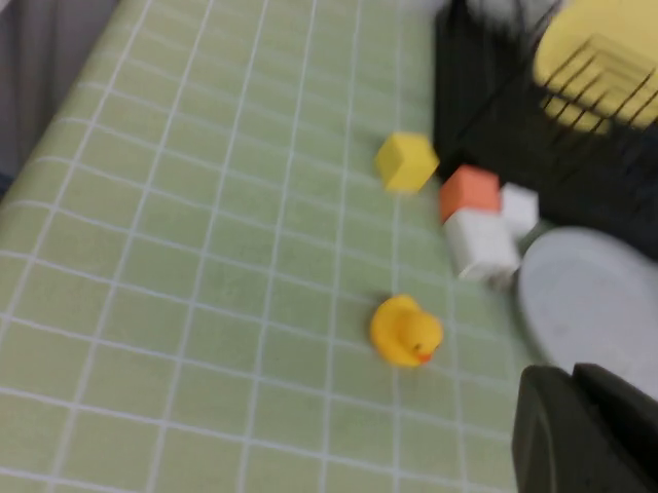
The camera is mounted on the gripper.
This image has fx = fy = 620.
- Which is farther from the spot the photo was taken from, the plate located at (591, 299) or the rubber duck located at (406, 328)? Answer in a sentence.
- Ranking the plate located at (591, 299) and the rubber duck located at (406, 328) by depth, the farther comes out as the plate.
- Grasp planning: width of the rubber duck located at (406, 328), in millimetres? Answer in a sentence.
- Edge to edge, the rubber duck located at (406, 328) spans 52 millimetres.
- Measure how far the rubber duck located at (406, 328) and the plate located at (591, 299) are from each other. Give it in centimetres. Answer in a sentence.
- Measured in 3D, the distance from the rubber duck located at (406, 328) to the plate located at (591, 299) is 22.2 centimetres.
